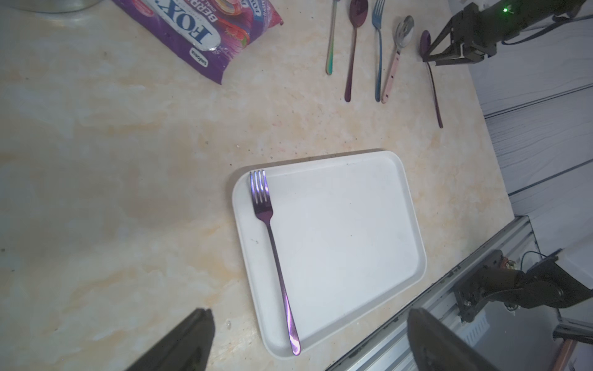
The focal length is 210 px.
### How much approach distance remains between the fingertips and the purple fork (cm)?
16.8

### How far does the purple candy bag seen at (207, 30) sit from the gripper fingertips (cm)?
28.7

### the white tray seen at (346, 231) less than 50 centimetres from the end effector fingertips
Yes or no?
yes

### Compute the lateral displacement of the purple fork from the center of the fingertips. Report lengths in cm.
5.0 left

